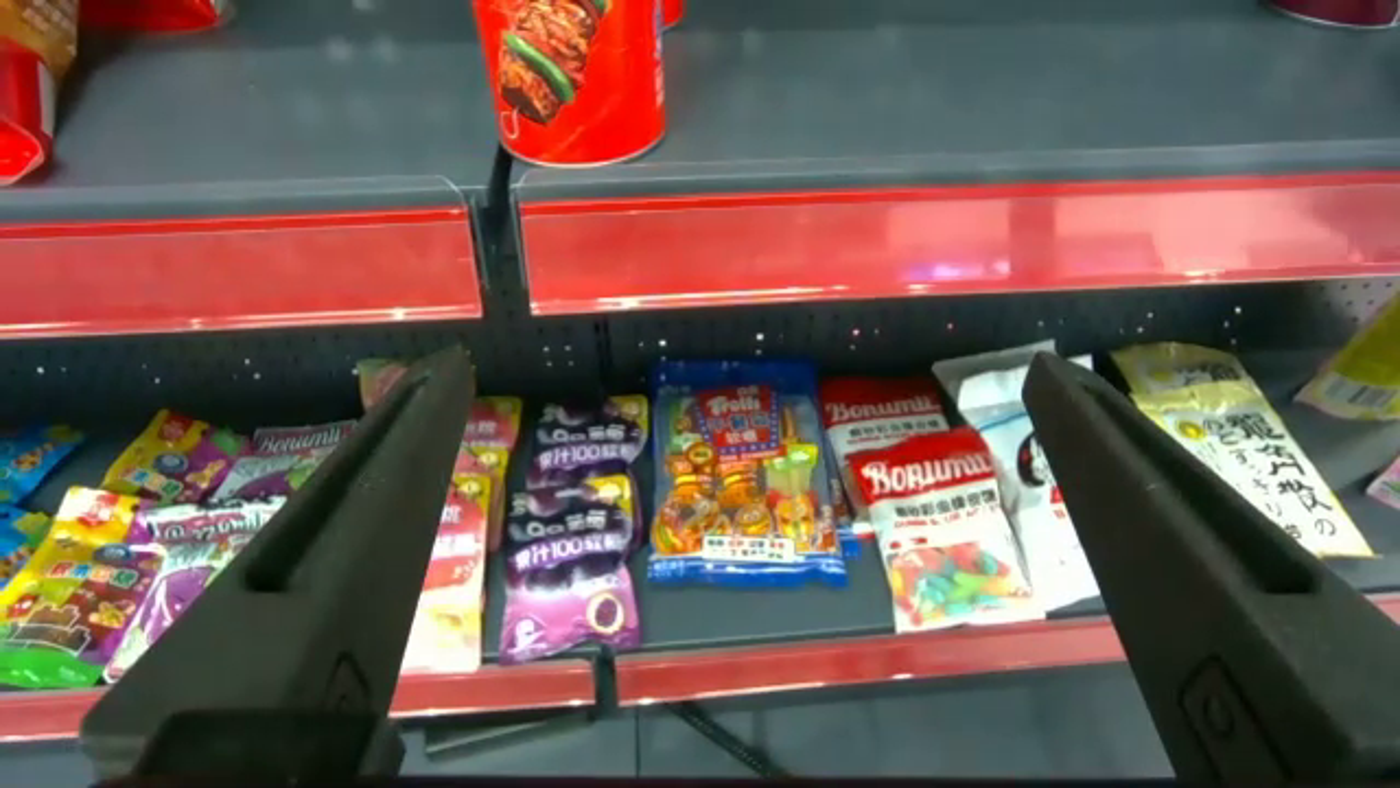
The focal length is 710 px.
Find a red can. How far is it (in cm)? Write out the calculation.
Pixel: (572, 51)
Opposite edges: (493, 83), (661, 83)
Size in pixels = 661 - 493 = 168 px
Physical size ≈ 5.9 cm
Distance = focal length · physical size / size in pixels = 710 · 5.9 / 168 = 24.9 cm
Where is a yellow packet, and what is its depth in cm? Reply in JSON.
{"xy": [1217, 416], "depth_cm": 67.5}
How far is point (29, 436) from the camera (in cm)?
67.3
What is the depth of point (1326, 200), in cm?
26.2
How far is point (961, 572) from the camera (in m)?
0.583
